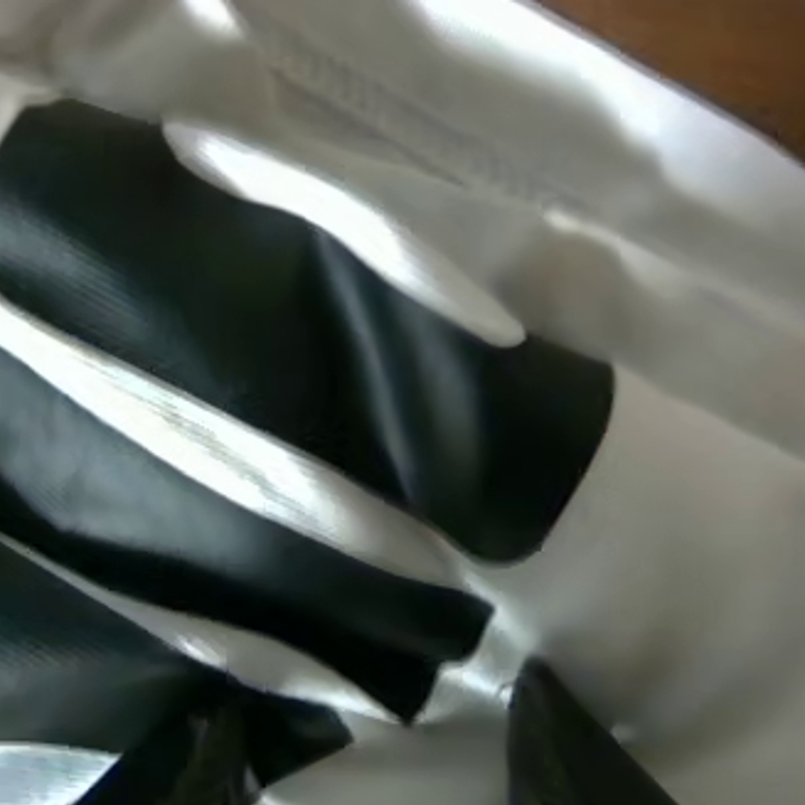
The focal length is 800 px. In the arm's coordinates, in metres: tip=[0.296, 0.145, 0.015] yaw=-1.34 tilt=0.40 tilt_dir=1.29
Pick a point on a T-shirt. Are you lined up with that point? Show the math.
T-shirt: pixel (779, 496)
Going straight down, the gripper lands at: (375, 733)
Error right in the image ≈ 0.043 m
Error up in the image ≈ 0.028 m
Image right, in the arm's axes = (cos(yaw), sin(yaw)) = (cos(-1.34), sin(-1.34)) = (0.229, -0.973)
Image up, in the arm's axes = (-sin(yaw), cos(yaw)) = (0.973, 0.229)
Move = error right · image right + error up · image up = 0.043 · (0.229, -0.973) + 0.028 · (0.973, 0.229) = (0.037, -0.035) m
New position = tip + move = (0.296, 0.145) + (0.037, -0.035) = (0.333, 0.110) m
Length of the move = √(0.037² + (-0.035)²) = 0.051 m
Lined up (within 0.02 m)? 0.051 ≥ 0.02, so no
